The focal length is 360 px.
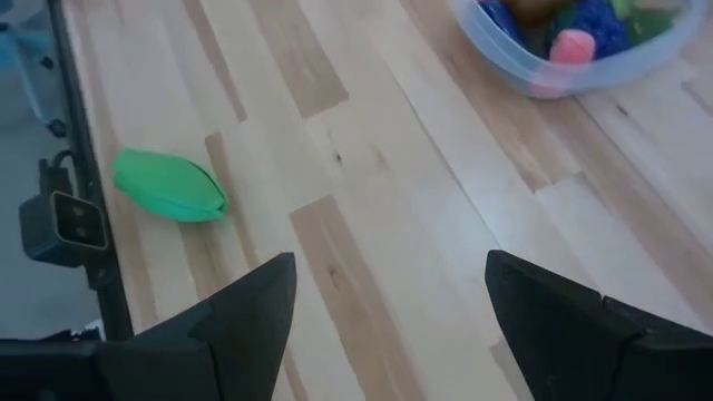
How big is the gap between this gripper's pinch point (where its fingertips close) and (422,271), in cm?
16.3

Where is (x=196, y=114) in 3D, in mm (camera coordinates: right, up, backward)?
(-148, 82, -331)

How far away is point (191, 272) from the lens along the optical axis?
0.282 m

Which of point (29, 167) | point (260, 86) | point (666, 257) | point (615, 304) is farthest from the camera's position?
point (29, 167)

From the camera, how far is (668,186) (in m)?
0.266

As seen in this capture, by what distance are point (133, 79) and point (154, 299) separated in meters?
0.219

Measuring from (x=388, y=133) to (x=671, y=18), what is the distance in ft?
0.749

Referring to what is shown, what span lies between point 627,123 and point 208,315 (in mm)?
338

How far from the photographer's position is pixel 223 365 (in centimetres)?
6.1

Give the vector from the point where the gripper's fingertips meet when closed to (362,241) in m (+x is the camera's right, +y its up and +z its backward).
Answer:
(-0.007, -0.011, -0.167)

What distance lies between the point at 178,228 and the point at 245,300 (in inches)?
9.98

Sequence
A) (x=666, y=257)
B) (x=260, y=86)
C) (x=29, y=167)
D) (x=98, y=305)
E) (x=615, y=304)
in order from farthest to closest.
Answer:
(x=29, y=167) > (x=260, y=86) > (x=98, y=305) > (x=666, y=257) > (x=615, y=304)

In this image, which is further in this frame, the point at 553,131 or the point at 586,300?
the point at 553,131

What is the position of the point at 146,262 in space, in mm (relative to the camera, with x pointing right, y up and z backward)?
(-169, -48, -288)

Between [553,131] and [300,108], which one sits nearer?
[553,131]

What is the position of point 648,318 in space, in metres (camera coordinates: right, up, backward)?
(0.052, -0.021, -0.064)

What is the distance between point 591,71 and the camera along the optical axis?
256 mm

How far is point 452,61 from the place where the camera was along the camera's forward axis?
0.322 m

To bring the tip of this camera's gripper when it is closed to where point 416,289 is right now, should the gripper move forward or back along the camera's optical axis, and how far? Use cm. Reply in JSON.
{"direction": "forward", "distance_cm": 15.2}

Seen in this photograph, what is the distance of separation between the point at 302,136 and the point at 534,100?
0.198 metres

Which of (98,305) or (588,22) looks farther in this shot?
(98,305)

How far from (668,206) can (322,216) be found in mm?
257

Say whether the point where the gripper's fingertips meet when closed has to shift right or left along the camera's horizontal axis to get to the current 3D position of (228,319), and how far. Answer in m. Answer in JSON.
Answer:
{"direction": "left", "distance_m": 0.034}

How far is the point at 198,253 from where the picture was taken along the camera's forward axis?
0.286 metres

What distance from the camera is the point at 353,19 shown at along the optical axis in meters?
0.349

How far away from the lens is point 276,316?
0.087 metres

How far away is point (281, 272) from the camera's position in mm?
89
